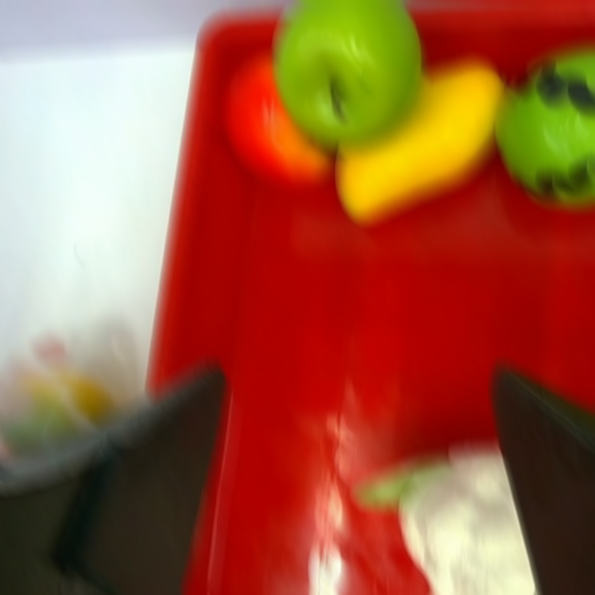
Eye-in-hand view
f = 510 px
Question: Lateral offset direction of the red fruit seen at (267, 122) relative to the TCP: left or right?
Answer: Left.

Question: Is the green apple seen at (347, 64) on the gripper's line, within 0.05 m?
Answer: Yes.

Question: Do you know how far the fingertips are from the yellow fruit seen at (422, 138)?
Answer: 0.188 m.

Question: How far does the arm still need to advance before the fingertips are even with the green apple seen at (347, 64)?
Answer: 0.162 m.

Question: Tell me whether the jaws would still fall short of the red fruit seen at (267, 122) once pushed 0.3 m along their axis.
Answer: No.

